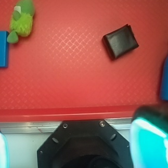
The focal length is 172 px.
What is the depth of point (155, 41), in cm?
30.5
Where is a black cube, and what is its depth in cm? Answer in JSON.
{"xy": [120, 41], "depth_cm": 28.4}
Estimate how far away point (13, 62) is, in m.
0.300
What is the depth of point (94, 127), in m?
0.275
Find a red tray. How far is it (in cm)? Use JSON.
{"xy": [68, 107], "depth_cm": 29.4}
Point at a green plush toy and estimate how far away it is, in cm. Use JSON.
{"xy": [22, 22], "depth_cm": 26.5}
